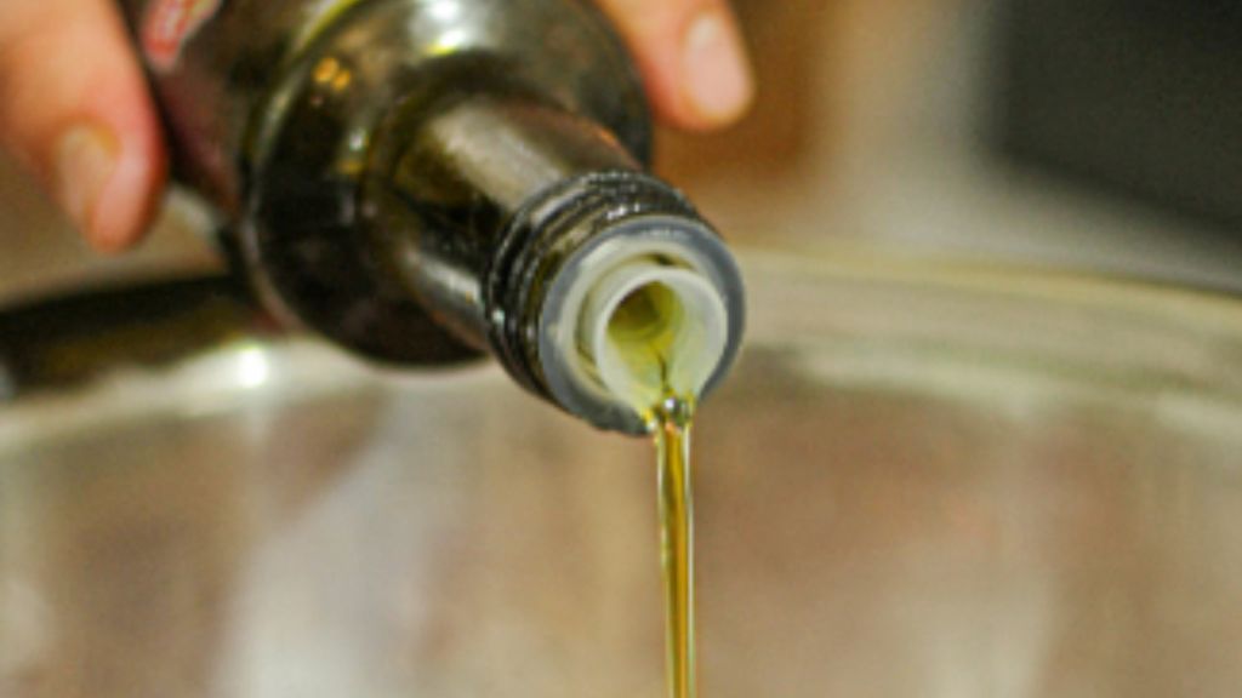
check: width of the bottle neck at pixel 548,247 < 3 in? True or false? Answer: True
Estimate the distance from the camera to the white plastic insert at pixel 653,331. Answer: 14.1 in
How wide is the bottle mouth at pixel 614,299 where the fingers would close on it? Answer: 1.3 in
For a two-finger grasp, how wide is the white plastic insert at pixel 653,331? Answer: 0.8 in
